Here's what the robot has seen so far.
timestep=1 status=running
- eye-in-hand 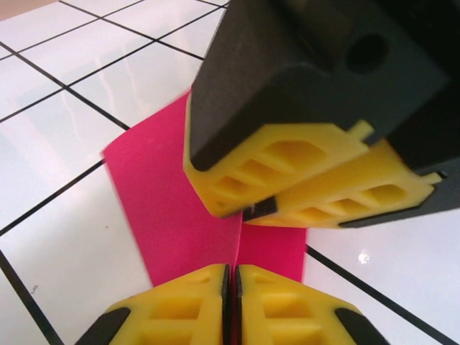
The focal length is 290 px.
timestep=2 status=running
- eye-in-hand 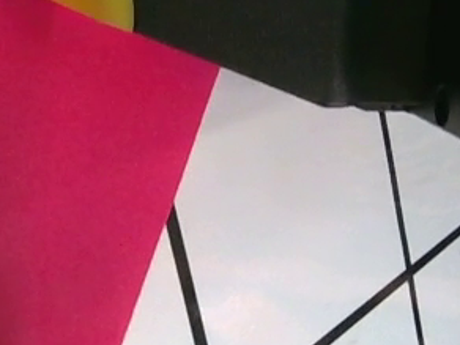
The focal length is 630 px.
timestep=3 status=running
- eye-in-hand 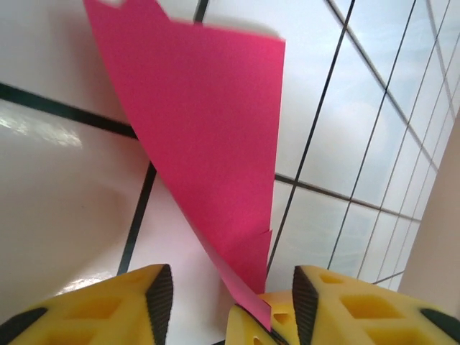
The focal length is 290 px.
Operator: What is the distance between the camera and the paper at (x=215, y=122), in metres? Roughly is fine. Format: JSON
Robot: {"value_m": 0.11}
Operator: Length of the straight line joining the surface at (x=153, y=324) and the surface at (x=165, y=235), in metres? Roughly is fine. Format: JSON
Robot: {"value_m": 0.04}
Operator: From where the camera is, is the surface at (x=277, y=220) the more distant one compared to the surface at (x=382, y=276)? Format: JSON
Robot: {"value": false}
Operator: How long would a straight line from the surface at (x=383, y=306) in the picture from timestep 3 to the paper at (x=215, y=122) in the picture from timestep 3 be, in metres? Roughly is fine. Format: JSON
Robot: {"value_m": 0.08}
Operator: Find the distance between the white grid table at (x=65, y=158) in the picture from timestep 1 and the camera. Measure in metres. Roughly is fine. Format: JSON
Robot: {"value_m": 0.18}
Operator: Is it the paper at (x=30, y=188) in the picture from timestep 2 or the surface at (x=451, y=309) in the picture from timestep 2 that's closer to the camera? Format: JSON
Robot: {"value": "paper at (x=30, y=188) in the picture from timestep 2"}
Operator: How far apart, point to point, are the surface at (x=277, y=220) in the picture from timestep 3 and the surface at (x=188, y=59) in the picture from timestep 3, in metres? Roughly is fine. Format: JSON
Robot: {"value_m": 0.11}
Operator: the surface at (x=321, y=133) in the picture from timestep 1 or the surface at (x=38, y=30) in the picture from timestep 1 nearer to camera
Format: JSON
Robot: {"value": "surface at (x=321, y=133) in the picture from timestep 1"}
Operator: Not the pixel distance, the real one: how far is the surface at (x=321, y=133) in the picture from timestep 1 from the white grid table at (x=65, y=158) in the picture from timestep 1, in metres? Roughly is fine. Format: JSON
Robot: {"value_m": 0.18}
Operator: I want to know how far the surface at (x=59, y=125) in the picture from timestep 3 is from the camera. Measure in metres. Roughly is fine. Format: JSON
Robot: {"value_m": 0.08}
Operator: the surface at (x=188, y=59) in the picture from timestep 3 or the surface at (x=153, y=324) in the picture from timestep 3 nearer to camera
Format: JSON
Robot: {"value": "surface at (x=153, y=324) in the picture from timestep 3"}
